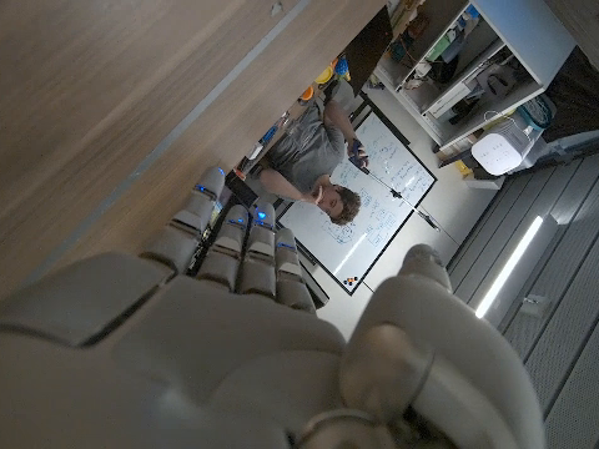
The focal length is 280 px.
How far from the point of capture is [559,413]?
116.1 cm

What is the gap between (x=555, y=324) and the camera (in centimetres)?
148.5

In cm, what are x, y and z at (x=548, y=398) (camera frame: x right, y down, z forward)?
(119.3, 77.0, 123.6)

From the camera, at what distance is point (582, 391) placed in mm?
1168

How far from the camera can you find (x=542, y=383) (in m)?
1.306

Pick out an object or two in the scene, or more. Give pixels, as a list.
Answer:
- seated person [311, 149]

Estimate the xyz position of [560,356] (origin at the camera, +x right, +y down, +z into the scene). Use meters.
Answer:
(1.358, 0.631, 1.340)

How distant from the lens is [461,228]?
261.7 cm

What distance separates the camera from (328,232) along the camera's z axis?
2.229 meters

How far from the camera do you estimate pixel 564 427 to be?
111.5cm

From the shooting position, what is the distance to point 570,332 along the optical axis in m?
1.396
